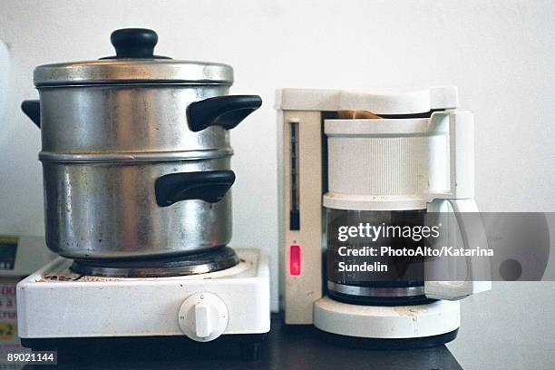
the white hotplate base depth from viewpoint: 1.2 m.
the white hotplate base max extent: 0.3 m.
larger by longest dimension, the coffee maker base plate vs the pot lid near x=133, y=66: The pot lid.
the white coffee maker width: 0.2 m.
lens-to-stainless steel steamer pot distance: 1.2 m.
